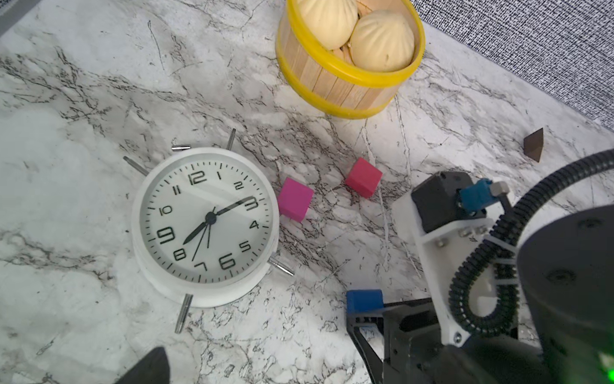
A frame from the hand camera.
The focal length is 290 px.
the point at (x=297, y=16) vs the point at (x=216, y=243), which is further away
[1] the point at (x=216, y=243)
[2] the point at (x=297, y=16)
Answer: 2
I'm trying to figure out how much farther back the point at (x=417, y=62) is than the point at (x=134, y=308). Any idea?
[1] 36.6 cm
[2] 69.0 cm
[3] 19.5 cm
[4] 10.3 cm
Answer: 4
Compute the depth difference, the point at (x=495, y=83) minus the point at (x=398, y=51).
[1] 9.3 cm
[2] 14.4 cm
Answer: 2
